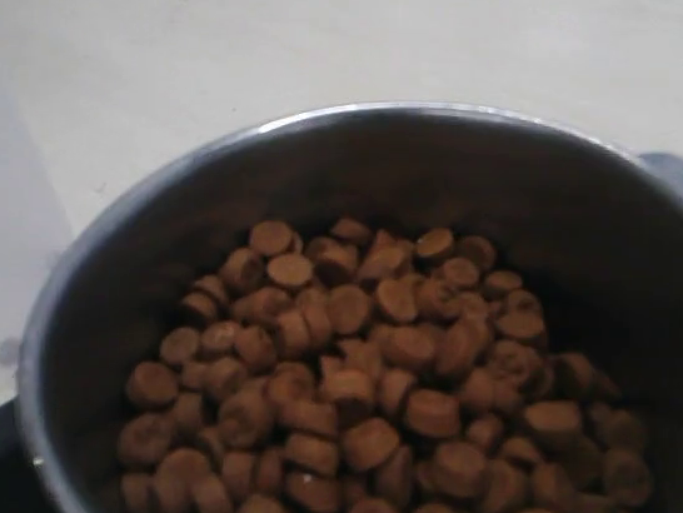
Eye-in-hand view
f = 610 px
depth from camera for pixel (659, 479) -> 98 mm
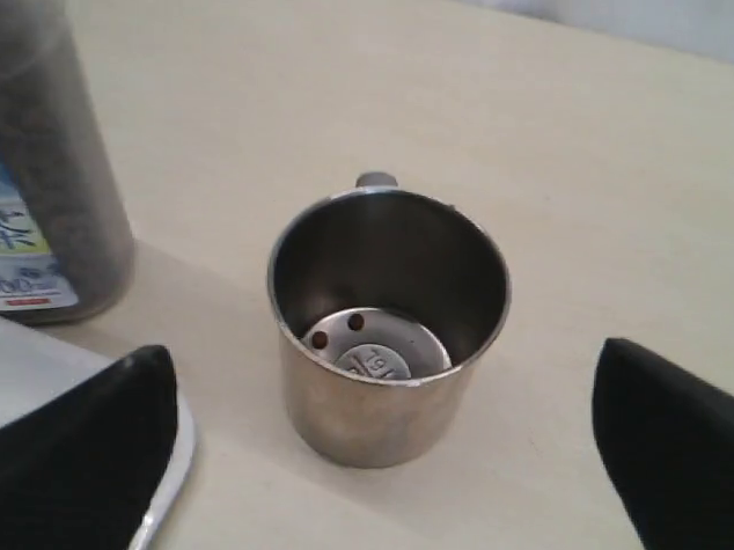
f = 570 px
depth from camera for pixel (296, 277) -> 240 mm
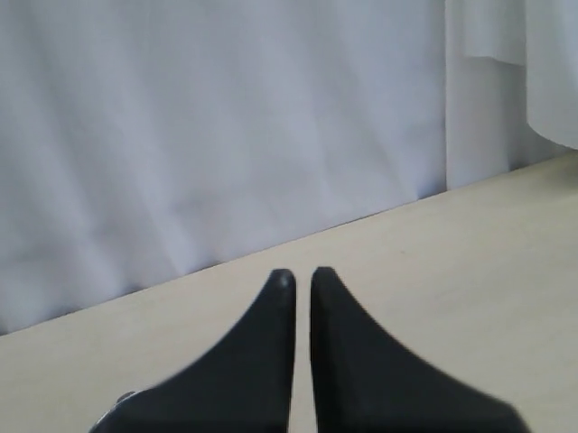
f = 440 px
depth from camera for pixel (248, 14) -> 611 mm
